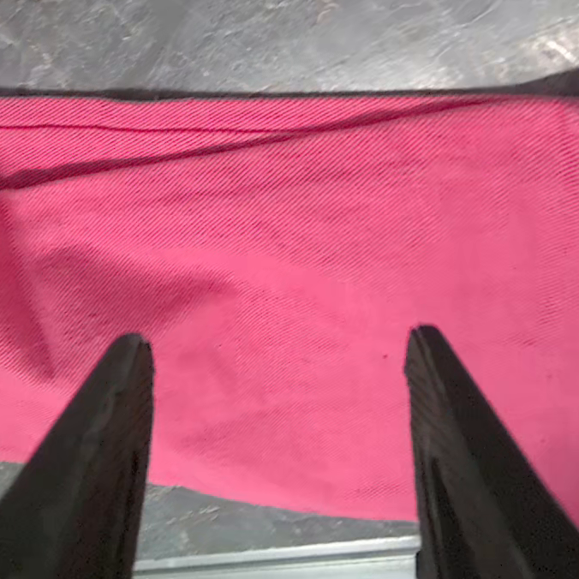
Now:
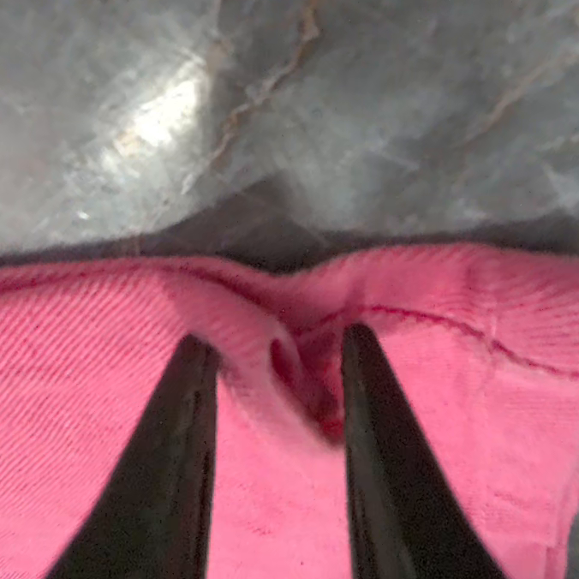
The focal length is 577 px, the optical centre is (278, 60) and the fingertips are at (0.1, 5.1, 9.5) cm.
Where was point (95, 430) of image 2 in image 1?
[468, 213]
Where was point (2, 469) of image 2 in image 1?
[401, 245]
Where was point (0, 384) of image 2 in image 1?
[436, 167]
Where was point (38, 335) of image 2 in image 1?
[475, 132]
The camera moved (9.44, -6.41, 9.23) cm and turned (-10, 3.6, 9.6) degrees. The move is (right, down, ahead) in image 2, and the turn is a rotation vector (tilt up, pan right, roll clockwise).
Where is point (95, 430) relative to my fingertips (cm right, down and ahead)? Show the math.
Same point in image 1: (468, 213)
Lens distortion: small
Corrected for the turn = (468, 213) rotated by (10, -3.6, -9.6) degrees = (438, 79)
Shift in y = 79 - 430 = -351 px
Pixels from centre = 79 - 60 = 19 px
Depth = (focal length * move down - pixels from centre * move ahead) / shift = (577 * (-6.41) - 19 * 9.23) / (-351) = (-3698.57 - 175.37) / (-351) = -3873.94 / (-351) = 11.0 cm
Right of the camera ≈ -3.5 cm
Down from the camera ≈ 6.6 cm
From the fingertips = (right, down, depth) - fingertips = (-3.5, 6.6, 11.0) - (0.1, 5.1, 9.5) = (-3.6, 1.5, 1.5) cm
Between the fingers? no
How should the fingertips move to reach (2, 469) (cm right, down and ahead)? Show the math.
Same point in image 1: (401, 245)
Lens distortion: small
Corrected for the turn = (401, 245) rotated by (10, -3.6, -9.6) degrees = (379, 119)
Shift in x = 379 - 2 = 377 px
Pixels from centre = 379 - 278 = 101 px
Depth = (focal length * move right - pixels from centre * move ahead) / shift = (577 * 9.44 - 101 * 9.23) / 377 = (5446.88 - 932.23) / 377 = 4514.65 / 377 = 12.0 cm
Right of the camera ≈ -5.7 cm
Down from the camera ≈ 8.0 cm
From the fingertips = (right, down, depth) - fingertips = (-5.7, 8.0, 12.0) - (0.1, 5.1, 9.5) = (-5.8, 2.9, 2.5) cm
Between the fingers? no
